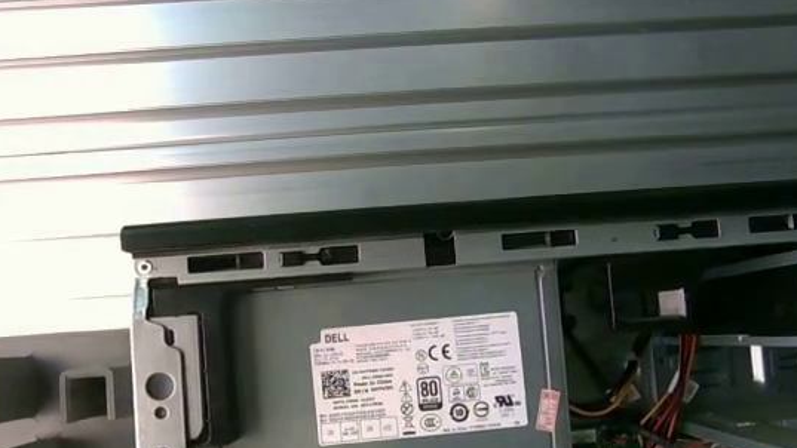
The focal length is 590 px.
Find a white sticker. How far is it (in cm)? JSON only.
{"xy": [437, 376], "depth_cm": 21.6}
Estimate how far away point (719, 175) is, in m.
0.384
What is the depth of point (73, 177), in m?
0.374
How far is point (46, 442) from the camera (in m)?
0.351
